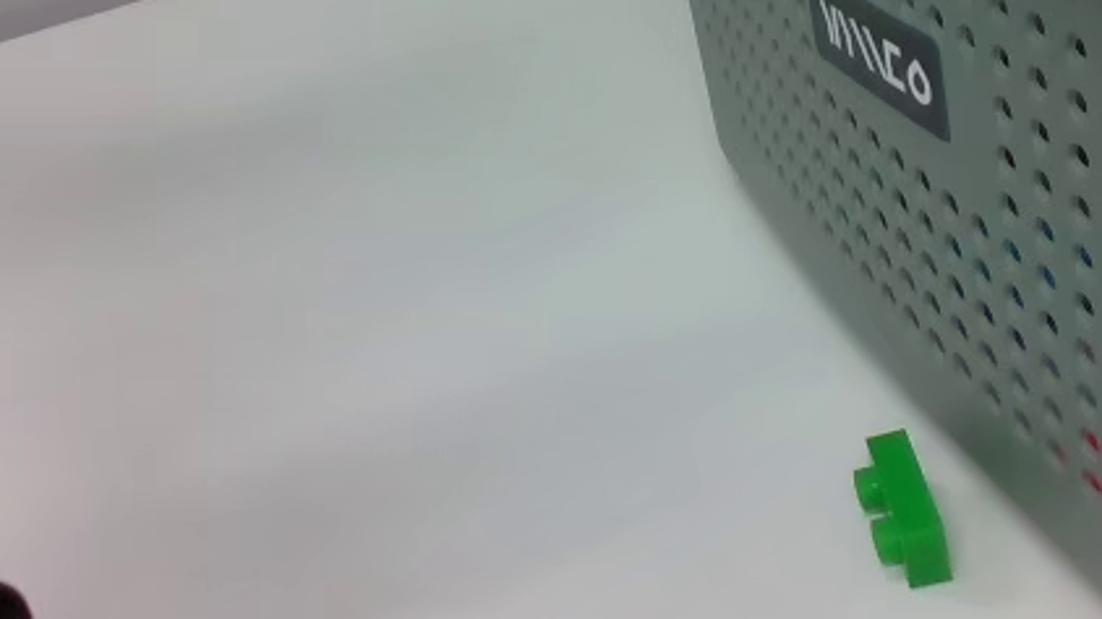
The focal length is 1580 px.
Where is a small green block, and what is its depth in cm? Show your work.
Location: (894, 492)
Opposite edges: (874, 437), (925, 582)
Span in the image = sqrt((925 - 874)**2 + (582 - 437)**2) = 154 px
Real span ~ 3.3 cm
Depth = focal length * real span / span in the image = 1580 * 3.3 / 154 = 33.9 cm
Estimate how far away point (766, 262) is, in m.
0.43
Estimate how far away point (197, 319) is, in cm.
45.7
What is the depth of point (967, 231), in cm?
30.1
